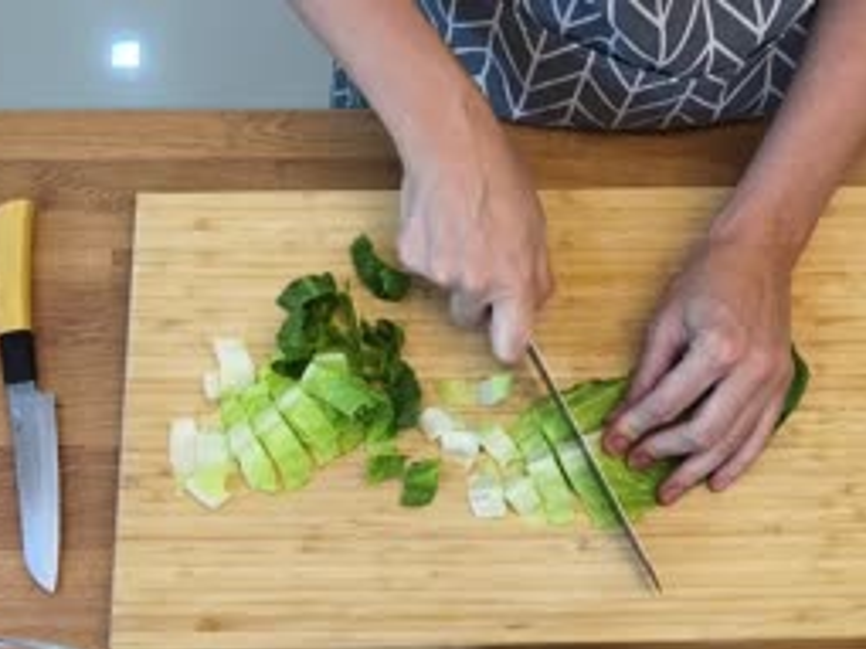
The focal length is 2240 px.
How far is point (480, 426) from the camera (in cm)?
165.0
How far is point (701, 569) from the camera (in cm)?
160.8
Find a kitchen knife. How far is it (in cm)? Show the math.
Location: (25, 392)
Opposite edges: (5, 205), (49, 592)
Apparent size = √((49 − 5)² + (592 − 205)²) = 389 px
Actual size ≈ 28.5 cm
Distance = focal length × actual size / apparent size = 2240 × 28.5 / 389 = 164.1 cm
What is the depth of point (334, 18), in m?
1.606
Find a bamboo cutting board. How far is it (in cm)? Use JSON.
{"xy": [511, 572], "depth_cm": 160.3}
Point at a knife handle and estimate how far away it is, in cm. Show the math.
Location: (15, 290)
Opposite edges: (11, 202), (18, 382)
Apparent size = √((18 − 11)² + (382 − 202)²) = 180 px
Actual size ≈ 13.4 cm
Distance = focal length × actual size / apparent size = 2240 × 13.4 / 180 = 166.8 cm
